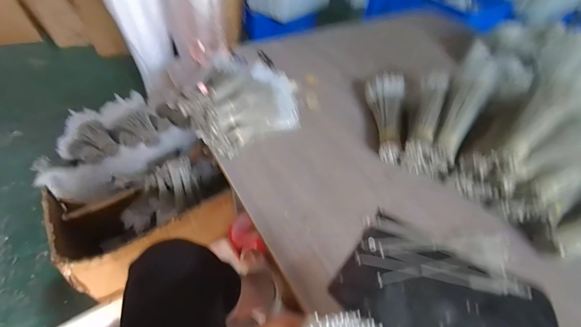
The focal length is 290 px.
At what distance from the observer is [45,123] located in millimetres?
1627

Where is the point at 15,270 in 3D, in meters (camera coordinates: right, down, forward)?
(-1.050, 0.409, 1.090)

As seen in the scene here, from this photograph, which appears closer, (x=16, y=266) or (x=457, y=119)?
(x=457, y=119)

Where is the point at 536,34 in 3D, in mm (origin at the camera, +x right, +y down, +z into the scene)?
(708, -370, 821)

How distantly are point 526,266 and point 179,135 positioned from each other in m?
1.038

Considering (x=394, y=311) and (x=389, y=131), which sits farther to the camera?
(x=389, y=131)

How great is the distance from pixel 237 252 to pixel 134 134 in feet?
1.804

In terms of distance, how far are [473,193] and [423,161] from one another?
0.111 meters

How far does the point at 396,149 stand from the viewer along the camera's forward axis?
614 millimetres

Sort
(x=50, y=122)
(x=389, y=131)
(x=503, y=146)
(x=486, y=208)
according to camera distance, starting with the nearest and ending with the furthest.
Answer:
(x=503, y=146) → (x=486, y=208) → (x=389, y=131) → (x=50, y=122)

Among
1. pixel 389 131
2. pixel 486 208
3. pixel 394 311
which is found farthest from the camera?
pixel 389 131

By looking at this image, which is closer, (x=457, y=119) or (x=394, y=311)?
(x=394, y=311)

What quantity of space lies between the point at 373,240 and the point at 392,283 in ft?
0.237

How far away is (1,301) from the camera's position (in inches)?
40.45

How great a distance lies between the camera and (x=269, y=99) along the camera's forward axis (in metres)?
0.662

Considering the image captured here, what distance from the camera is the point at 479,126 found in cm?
57.5

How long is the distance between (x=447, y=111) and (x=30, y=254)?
5.011 ft

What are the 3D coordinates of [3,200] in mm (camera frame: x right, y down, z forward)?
(-1326, 172, 1318)

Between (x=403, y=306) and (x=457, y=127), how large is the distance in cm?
35.9

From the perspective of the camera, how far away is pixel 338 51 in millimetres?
1042

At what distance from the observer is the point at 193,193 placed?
934mm

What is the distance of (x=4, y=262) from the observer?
3.654 ft

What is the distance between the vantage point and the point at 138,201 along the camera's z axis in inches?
36.32
